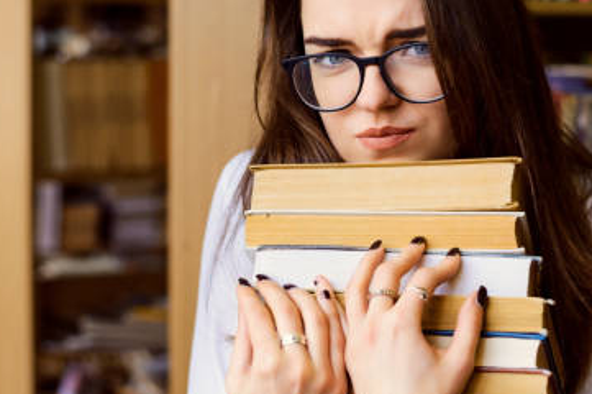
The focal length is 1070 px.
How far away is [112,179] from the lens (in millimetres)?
3129

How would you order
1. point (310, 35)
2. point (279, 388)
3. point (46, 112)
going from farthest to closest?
point (46, 112) > point (310, 35) > point (279, 388)

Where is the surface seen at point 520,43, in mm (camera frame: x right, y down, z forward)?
(253, -173, 1203)

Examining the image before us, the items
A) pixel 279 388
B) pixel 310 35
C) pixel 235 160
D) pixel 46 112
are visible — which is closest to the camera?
pixel 279 388

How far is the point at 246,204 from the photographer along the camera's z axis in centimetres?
127

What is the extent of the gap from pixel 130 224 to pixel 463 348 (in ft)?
7.55

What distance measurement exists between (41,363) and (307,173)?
2.18 metres

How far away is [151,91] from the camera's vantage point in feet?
9.71

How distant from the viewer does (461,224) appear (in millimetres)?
982

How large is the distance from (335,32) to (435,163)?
8.1 inches

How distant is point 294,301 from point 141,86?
2.03 meters

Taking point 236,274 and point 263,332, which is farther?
point 236,274

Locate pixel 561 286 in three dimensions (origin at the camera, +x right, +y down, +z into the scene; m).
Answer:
(0.29, 0.10, 1.18)

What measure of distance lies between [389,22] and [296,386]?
0.39 meters

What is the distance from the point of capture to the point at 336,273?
102 centimetres

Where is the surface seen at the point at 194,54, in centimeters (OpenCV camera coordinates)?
(-16, -23, 172)

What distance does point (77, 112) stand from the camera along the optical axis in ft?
9.45

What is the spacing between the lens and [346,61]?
114cm

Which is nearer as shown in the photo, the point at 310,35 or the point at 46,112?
the point at 310,35

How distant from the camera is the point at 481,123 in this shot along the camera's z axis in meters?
1.20

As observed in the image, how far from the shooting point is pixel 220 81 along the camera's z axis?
1690 millimetres

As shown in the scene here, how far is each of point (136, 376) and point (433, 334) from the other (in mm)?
2124
